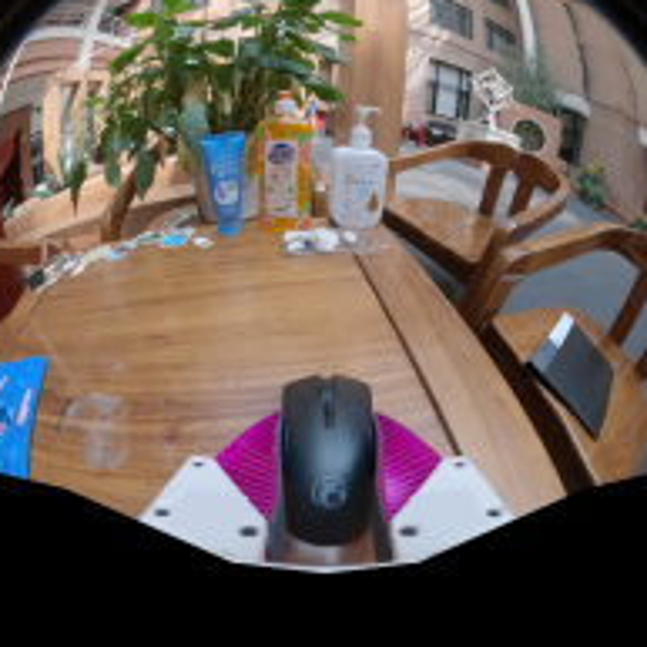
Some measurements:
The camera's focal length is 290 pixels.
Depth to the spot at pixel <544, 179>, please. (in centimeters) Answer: approx. 79 cm
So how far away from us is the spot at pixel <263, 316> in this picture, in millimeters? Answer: approx. 292 mm
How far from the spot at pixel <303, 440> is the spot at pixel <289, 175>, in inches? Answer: approx. 14 in
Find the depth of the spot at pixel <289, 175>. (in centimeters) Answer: approx. 38 cm
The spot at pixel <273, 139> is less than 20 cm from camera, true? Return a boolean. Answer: false
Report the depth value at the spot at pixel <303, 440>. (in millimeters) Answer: approx. 127 mm
